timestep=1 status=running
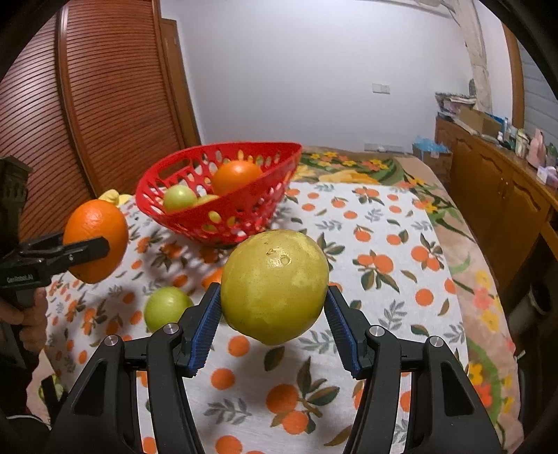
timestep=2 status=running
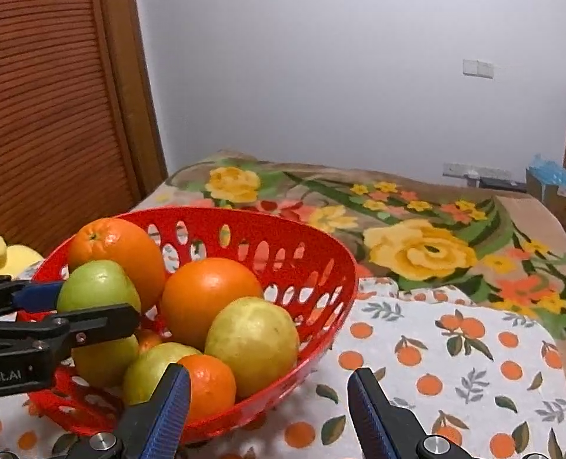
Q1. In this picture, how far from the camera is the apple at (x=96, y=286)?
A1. 178mm.

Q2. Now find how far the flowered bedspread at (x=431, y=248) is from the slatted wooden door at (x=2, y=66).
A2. 1290mm.

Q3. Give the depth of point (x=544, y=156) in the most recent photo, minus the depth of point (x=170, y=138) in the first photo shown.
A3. 541mm.

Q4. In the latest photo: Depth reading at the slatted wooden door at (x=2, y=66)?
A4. 707mm.

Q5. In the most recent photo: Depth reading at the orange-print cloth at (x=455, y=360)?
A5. 256mm.

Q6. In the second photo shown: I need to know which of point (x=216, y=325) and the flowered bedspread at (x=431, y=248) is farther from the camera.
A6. The flowered bedspread at (x=431, y=248).

